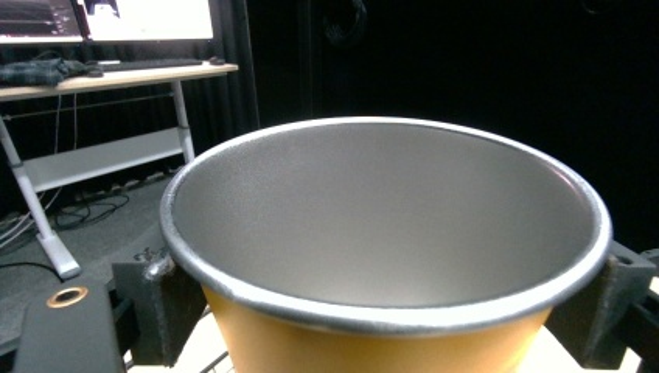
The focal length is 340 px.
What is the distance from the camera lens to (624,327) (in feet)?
0.215

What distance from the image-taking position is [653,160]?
93.7cm

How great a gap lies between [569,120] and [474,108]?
0.949ft

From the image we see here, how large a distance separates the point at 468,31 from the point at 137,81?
1245 millimetres

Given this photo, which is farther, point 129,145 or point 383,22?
point 129,145

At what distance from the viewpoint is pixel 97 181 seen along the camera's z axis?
2.017 m

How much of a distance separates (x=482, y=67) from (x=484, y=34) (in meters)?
0.103

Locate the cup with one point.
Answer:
(384, 257)

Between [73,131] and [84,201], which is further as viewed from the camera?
[84,201]

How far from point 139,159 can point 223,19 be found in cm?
94.8

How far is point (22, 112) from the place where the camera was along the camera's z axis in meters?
1.535

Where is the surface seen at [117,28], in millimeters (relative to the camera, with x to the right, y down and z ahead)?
(-989, -736, 1558)

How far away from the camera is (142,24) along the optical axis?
1.621 m

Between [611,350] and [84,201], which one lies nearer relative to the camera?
[611,350]

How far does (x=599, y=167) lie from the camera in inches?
40.14

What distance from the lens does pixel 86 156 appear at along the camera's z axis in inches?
65.10

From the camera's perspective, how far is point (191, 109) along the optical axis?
224.4 cm

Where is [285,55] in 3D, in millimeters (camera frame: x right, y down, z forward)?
(-191, -567, 1450)
